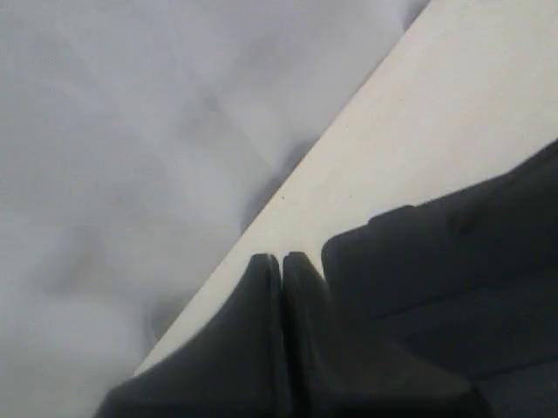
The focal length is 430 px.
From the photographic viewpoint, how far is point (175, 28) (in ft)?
1.04

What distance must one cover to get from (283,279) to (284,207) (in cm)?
28.7

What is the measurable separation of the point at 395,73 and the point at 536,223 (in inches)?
10.53

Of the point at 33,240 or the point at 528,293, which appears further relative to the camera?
the point at 33,240

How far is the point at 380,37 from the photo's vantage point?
45.8 cm

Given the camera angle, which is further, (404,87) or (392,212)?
(404,87)

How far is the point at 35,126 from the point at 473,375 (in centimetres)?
27.7

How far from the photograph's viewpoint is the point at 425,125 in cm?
36.2

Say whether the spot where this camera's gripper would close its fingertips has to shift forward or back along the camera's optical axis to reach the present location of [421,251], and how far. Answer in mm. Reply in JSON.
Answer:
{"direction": "forward", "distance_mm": 97}

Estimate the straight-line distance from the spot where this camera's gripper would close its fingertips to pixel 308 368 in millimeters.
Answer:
58

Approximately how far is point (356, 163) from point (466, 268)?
18.6 cm

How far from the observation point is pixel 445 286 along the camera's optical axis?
0.20m

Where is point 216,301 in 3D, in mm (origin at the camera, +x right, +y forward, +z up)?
(-50, 356, -93)

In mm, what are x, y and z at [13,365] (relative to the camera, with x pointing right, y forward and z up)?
(-182, 298, -121)

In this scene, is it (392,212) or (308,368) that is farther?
(392,212)

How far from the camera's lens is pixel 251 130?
38.0cm

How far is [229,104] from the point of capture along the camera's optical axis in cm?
36.0

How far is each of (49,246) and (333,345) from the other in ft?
0.92

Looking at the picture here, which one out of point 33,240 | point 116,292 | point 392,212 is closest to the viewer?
point 392,212

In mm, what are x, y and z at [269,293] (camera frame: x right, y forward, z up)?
(-2, 91, -22)

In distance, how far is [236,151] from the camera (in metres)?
0.38

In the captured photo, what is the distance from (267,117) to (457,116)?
0.16 metres

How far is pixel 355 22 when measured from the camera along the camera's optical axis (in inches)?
16.92

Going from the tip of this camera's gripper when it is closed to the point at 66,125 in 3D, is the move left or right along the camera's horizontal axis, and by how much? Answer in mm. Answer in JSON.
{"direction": "left", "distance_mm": 141}

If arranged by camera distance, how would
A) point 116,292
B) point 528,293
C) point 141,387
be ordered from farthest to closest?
point 116,292 → point 528,293 → point 141,387

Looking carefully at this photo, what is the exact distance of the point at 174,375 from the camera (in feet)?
0.20

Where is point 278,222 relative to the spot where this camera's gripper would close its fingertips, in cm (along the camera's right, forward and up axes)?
(-0.1, 25.9, 0.3)
